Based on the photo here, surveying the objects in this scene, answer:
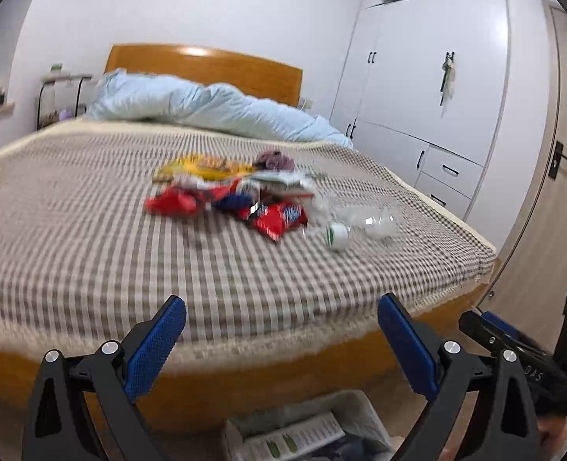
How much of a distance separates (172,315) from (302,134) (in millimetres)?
1066

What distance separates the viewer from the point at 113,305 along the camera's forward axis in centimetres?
15.1

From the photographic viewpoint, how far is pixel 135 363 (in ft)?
0.210

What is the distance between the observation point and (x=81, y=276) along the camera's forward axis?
15.1cm

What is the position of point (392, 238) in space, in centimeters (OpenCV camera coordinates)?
(19.5, 1.5, 39.8)

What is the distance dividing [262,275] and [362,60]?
2390 mm

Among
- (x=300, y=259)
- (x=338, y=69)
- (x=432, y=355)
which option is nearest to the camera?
(x=432, y=355)

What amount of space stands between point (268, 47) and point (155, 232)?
2.248 m

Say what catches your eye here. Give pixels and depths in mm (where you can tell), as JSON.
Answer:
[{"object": "bed", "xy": [88, 241], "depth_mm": 184}, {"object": "yellow packet", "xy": [202, 167], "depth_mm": 375}, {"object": "clear plastic bottle", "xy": [362, 227]}]

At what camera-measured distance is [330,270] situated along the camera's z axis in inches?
10.22

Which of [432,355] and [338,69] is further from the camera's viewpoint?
[338,69]

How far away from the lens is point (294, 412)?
0.341 m

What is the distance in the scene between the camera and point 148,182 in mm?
334

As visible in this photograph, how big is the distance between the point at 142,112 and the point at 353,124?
5.686 feet

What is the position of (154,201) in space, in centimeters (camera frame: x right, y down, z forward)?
(-15.1, -3.3, 25.2)

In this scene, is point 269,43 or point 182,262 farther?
point 269,43

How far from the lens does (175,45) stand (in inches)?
55.07

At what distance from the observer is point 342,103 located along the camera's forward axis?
211.7cm
